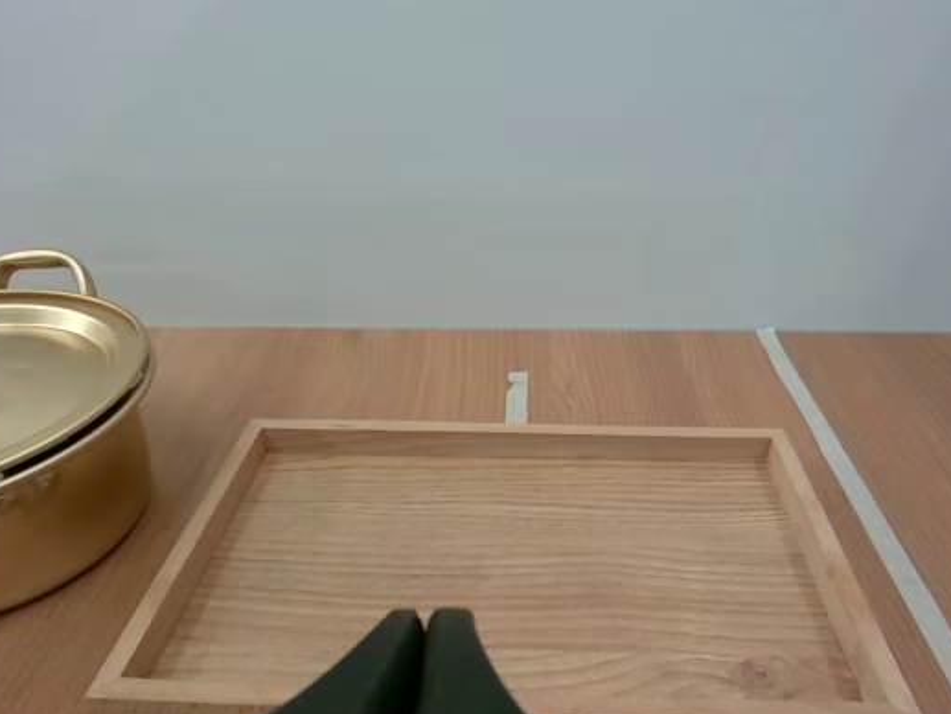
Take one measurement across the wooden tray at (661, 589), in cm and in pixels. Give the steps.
Physical size ≈ 25.9 cm
Edges: (154, 582), (866, 601)
Apparent size = √((866 - 154)² + (601 - 582)²) = 712 px
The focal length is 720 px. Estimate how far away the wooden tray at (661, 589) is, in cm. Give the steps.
Depth = focal length · physical size / apparent size = 720 · 25.9 / 712 = 26.2 cm
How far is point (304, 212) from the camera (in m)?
0.438
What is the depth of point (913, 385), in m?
0.416
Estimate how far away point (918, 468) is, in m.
0.353
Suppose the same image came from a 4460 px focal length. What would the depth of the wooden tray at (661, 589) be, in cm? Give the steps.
Depth = focal length · physical size / apparent size = 4460 · 25.9 / 712 = 162.2 cm
